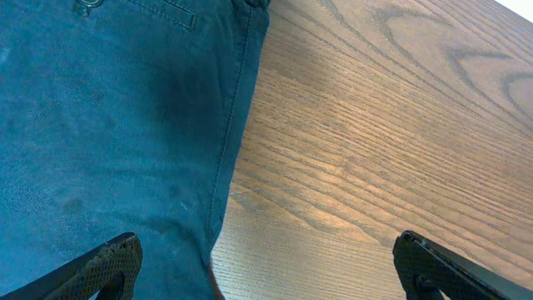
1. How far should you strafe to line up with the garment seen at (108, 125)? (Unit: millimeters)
110 millimeters to the left, more or less.
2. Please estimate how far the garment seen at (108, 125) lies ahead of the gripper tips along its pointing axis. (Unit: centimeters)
10 centimeters or so.
